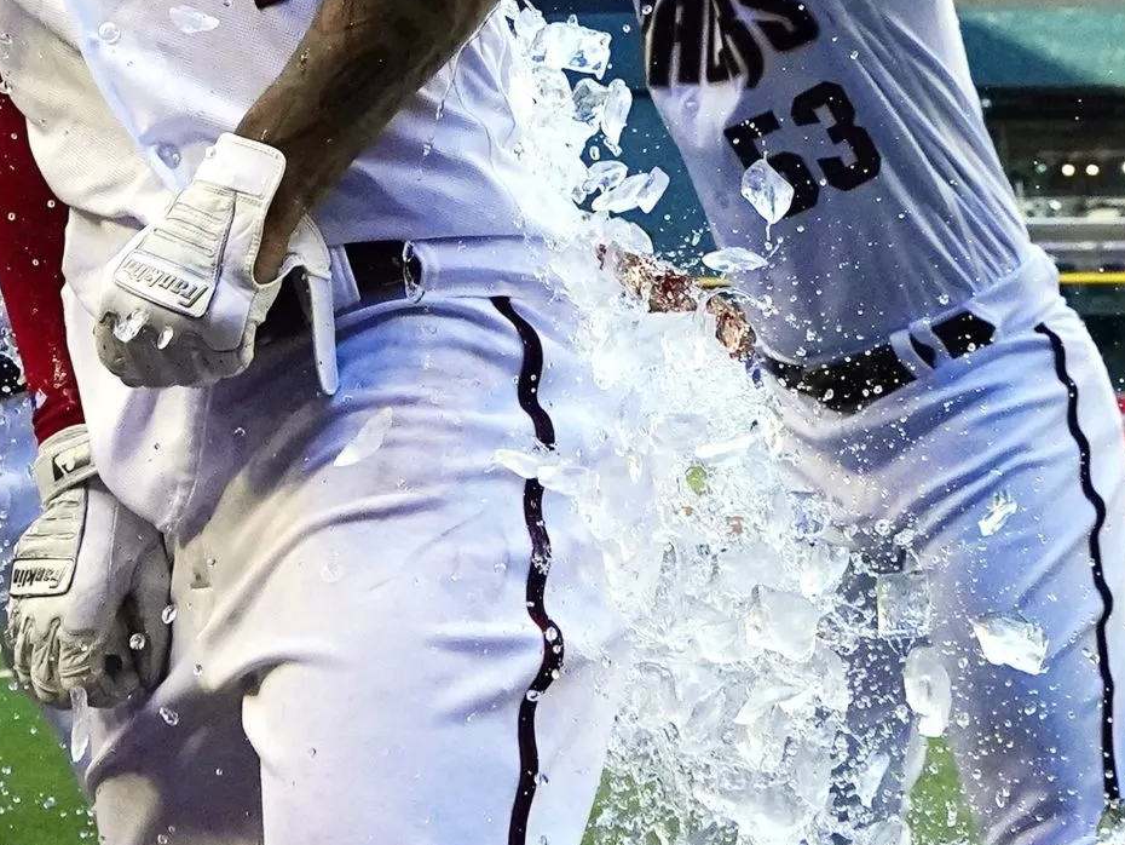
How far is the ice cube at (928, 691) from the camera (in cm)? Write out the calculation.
Opposite edges: (928, 646), (928, 737)
Real span ≈ 12.0 cm
Span in pixels = 737 − 646 = 91 px
Focal length ≈ 1910 px
Depth = focal length × real span ÷ span in pixels = 1910 × 12.0 ÷ 91 = 251.9 cm
